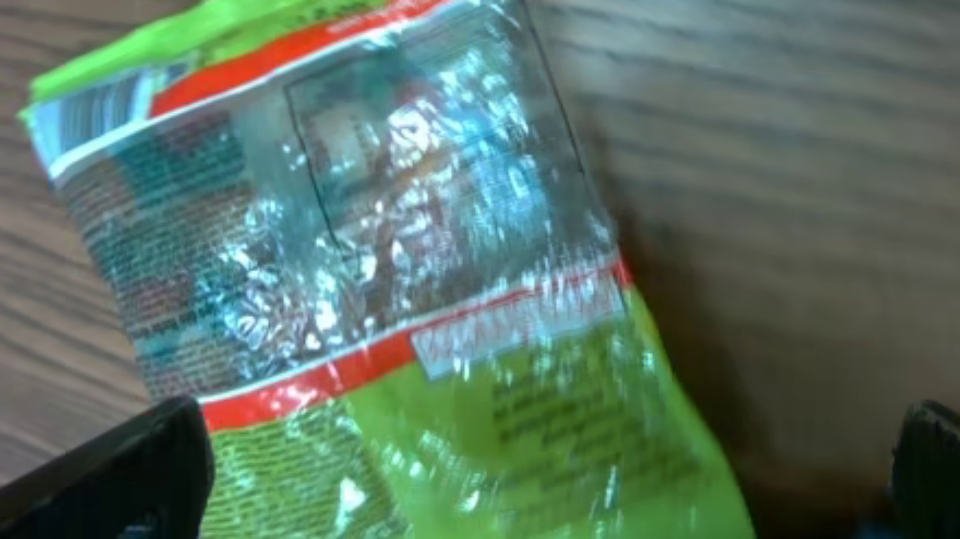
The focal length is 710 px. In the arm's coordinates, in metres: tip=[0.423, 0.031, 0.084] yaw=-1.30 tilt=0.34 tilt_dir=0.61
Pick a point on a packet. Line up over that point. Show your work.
Packet: pixel (308, 151)
Going straight down, the gripper lands at: (579, 313)
Gap right in the picture: about -0.059 m
Gap up in the picture: about 0.034 m
Picture right, in the arm's axes = (cos(yaw), sin(yaw)) = (cos(-1.30), sin(-1.30)) = (0.267, -0.964)
Picture up, in the arm's axes = (-sin(yaw), cos(yaw)) = (0.964, 0.267)
Move = gap right * picture right + gap up * picture up = -0.059 * (0.267, -0.964) + 0.034 * (0.964, 0.267) = (0.017, 0.066) m
Target = tip + move = (0.423, 0.031) + (0.017, 0.066) = (0.440, 0.097) m
Distance to move = sqrt(0.017^2 + 0.066^2) = 0.068 m
Already lined up (within 0.02 m)? 0.068 >= 0.02, so no
